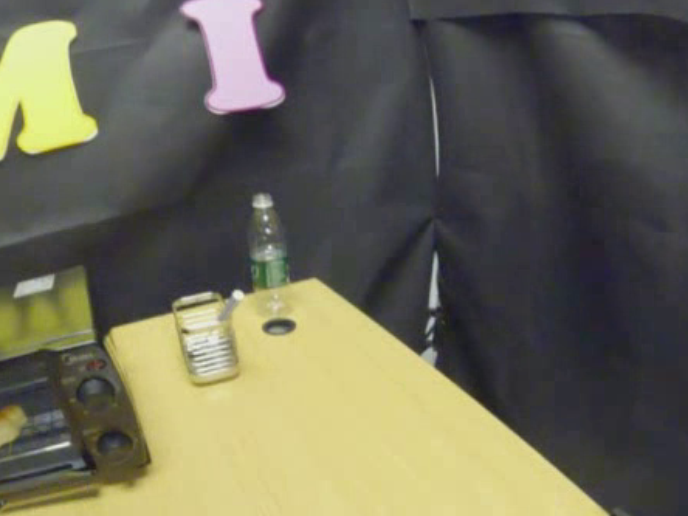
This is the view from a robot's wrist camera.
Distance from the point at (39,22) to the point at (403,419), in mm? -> About 992 mm
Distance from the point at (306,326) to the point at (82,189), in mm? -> About 510 mm
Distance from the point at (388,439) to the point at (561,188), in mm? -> About 707 mm
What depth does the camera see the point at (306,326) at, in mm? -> About 779 mm
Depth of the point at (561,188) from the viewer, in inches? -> About 37.0 in
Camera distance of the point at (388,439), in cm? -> About 51.2 cm
